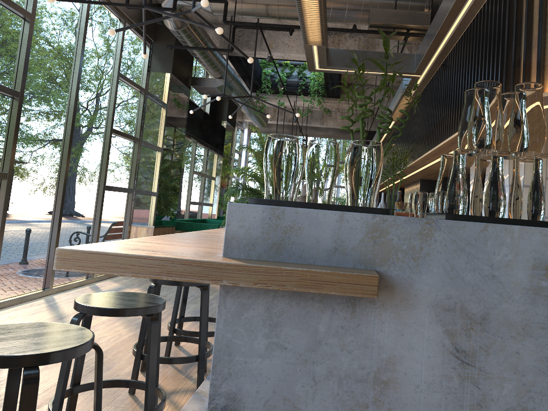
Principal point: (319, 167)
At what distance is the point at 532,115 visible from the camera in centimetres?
136

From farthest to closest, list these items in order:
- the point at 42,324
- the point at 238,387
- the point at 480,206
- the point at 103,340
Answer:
the point at 103,340, the point at 42,324, the point at 480,206, the point at 238,387

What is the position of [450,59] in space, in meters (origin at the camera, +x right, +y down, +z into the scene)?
(1.42, -1.17, 5.14)

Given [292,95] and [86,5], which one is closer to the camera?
[86,5]

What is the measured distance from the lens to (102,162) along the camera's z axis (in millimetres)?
6620

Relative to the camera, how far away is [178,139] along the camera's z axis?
837 cm

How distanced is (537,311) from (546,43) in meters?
2.36

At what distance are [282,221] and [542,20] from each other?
2.59 meters

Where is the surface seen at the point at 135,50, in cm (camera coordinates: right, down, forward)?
(-286, -182, 737)

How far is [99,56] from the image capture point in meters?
6.32

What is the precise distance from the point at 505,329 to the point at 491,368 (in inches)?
4.3

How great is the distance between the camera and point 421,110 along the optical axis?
6.72 meters

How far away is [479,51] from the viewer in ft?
13.5

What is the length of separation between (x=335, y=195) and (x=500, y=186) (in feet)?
47.3

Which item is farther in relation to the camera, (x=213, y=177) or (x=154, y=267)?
(x=213, y=177)

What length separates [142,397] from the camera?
9.40 ft

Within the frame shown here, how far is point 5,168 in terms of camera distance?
467cm

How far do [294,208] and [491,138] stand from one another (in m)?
0.60

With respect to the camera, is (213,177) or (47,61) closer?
(47,61)

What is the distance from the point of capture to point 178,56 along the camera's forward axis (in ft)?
26.4

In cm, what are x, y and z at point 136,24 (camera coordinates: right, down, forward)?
(-161, -126, 420)

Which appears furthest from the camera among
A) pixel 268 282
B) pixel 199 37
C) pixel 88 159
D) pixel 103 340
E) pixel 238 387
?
pixel 199 37

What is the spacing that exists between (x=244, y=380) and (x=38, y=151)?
4.92 meters
